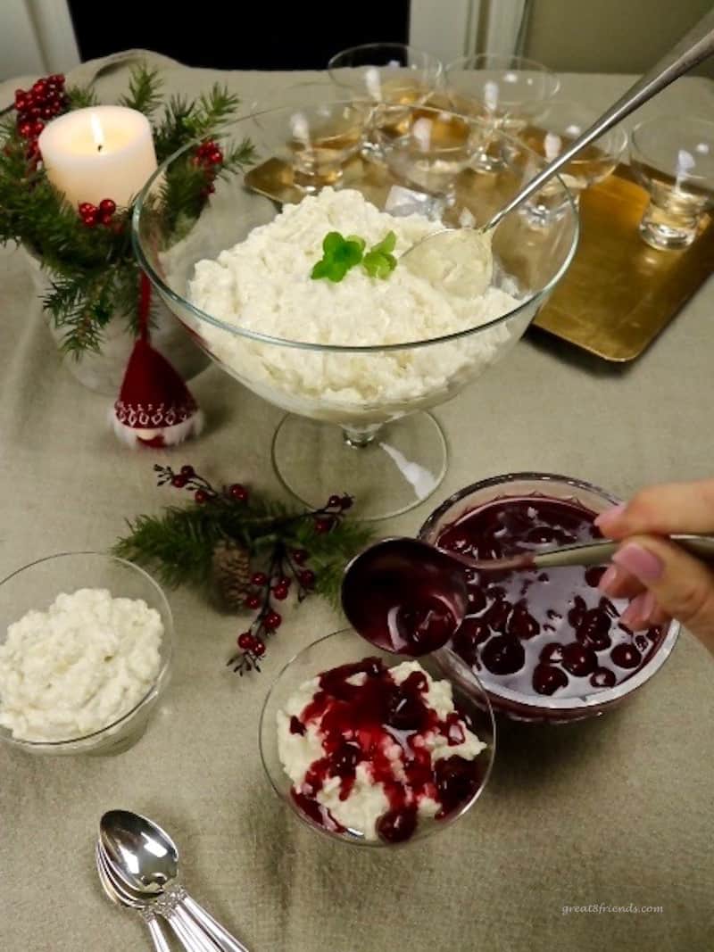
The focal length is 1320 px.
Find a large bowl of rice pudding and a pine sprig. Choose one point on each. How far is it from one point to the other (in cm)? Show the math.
Large bowl of rice pudding: pixel (354, 315), depth ≈ 68.0 cm
Pine sprig: pixel (253, 535), depth ≈ 72.6 cm
Difference in the image plane ≈ 12.8 cm
Depth difference = 72.6 - 68.0 = 4.6 cm
Straight-line distance = sqrt(difference in the image plane^2 + depth difference^2) = sqrt(12.8^2 + 4.6^2) = 13.6 cm
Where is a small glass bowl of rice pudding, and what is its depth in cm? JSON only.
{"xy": [374, 742], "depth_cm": 60.6}
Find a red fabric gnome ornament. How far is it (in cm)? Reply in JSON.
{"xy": [153, 394], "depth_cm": 76.8}
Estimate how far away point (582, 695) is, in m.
0.627
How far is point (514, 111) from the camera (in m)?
0.999
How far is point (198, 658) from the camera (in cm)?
69.2
